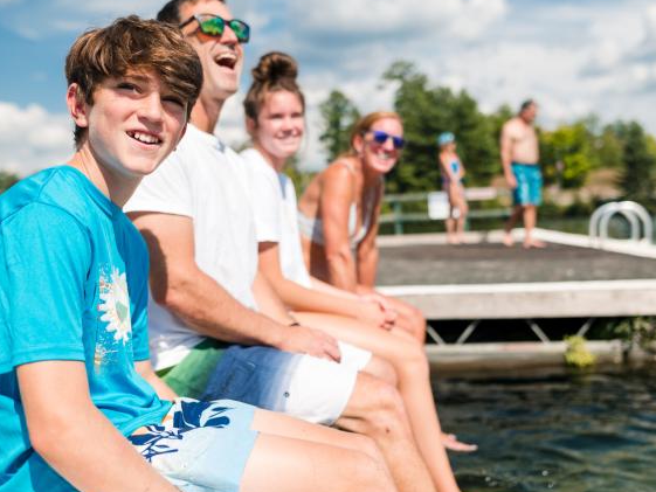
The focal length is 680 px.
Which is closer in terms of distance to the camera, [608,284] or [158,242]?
[158,242]

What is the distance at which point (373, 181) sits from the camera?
14.9 feet

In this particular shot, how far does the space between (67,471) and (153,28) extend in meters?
1.00

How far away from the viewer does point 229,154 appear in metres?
2.94

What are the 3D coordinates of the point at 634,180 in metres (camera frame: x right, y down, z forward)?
(35.31, -7.56, 77.00)

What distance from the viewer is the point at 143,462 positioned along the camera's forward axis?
4.68 ft

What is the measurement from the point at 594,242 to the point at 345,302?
8.01 meters

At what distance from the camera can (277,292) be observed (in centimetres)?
332

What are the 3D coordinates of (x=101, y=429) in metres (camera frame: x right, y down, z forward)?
(-0.45, 0.36, 1.37)

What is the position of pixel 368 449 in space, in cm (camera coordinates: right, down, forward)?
(11, 56, 185)

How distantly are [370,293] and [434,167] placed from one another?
58.9 meters

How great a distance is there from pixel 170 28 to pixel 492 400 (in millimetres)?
4328

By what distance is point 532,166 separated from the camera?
35.2ft

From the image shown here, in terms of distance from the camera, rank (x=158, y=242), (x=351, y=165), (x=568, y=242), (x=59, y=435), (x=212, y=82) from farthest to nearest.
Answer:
1. (x=568, y=242)
2. (x=351, y=165)
3. (x=212, y=82)
4. (x=158, y=242)
5. (x=59, y=435)

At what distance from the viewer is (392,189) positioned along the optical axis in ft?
207

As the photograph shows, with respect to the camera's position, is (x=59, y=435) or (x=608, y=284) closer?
(x=59, y=435)

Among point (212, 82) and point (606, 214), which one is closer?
point (212, 82)

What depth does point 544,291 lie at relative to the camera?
19.4 ft

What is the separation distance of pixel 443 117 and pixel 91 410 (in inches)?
2544

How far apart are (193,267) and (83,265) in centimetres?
81

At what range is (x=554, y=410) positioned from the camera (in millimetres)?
4920

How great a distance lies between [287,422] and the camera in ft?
5.96

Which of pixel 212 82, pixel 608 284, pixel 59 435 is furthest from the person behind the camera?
pixel 608 284
